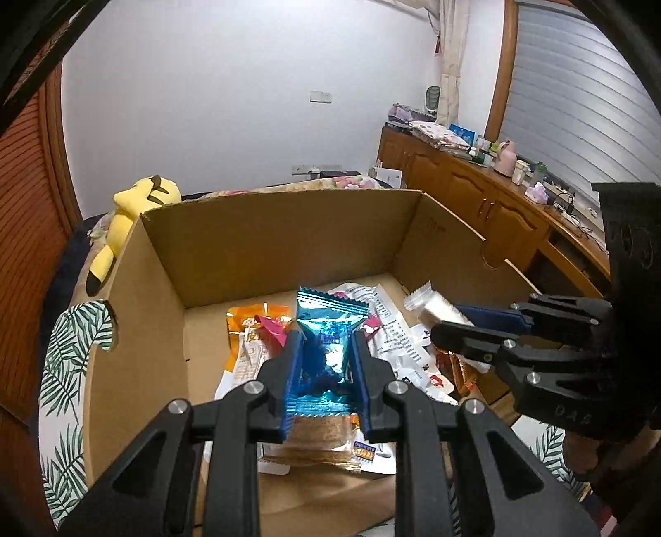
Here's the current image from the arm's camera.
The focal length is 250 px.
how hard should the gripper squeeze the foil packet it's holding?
Gently, just enough not to slip.
Which sits further from the lens, the orange packet at 246,322 or the brown biscuit pack at 320,433?
orange packet
Order the open cardboard box at 264,244 and the spot at 434,305 by distance to the camera: which is closest?
spot at 434,305
camera to the yellow plush toy at 132,210 distance pls
(in centimetres) Number only.
56.0
The spot at pixel 385,409 is how far from the spot at 434,305? (in centimetres) Number only.
9.1
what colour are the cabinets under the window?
Brown, wood-toned.
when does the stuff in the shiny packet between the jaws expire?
Can't tell, no expiry date is readable on the packet from here.
